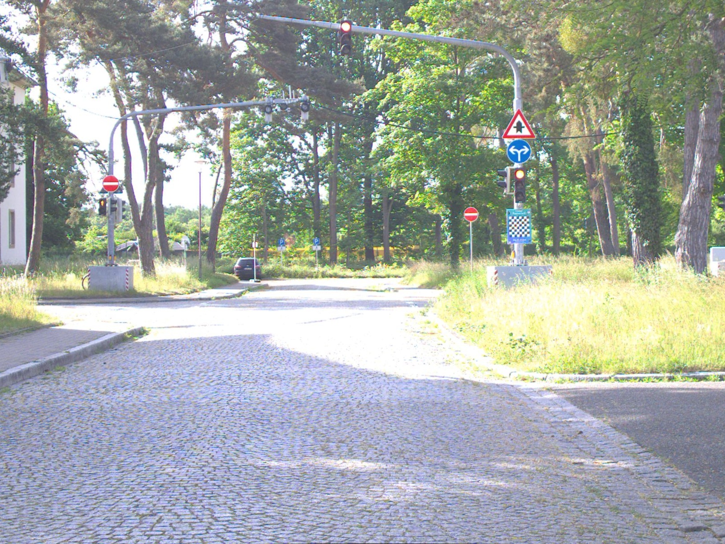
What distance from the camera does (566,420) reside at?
1463 cm

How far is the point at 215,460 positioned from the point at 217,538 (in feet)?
10.1

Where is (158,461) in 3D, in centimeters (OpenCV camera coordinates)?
(-147, 135, 1122)

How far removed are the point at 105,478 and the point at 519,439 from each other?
386cm

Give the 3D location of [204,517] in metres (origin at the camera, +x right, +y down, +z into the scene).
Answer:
(-0.90, 1.39, 8.87)

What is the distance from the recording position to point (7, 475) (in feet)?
35.1

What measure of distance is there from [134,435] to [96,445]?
764mm

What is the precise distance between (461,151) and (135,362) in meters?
44.2

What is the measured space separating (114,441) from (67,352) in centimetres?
1094

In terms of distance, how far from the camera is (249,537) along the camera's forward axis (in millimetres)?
8251

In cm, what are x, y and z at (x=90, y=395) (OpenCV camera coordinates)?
(-290, 132, 1661)

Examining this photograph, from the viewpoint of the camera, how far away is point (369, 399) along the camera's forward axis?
15.6m

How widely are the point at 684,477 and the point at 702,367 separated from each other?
26.4ft

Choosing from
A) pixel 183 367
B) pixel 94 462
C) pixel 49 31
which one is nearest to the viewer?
pixel 94 462

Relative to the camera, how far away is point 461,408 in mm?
15243

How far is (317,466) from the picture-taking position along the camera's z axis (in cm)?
1091

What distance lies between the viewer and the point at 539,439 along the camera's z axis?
42.3 ft

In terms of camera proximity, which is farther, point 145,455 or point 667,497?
point 145,455

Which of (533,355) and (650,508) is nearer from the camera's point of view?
(650,508)

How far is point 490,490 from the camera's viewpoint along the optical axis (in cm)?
1002

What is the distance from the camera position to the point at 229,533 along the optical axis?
8.31 metres

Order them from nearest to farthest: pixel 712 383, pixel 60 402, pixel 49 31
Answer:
pixel 60 402 → pixel 712 383 → pixel 49 31
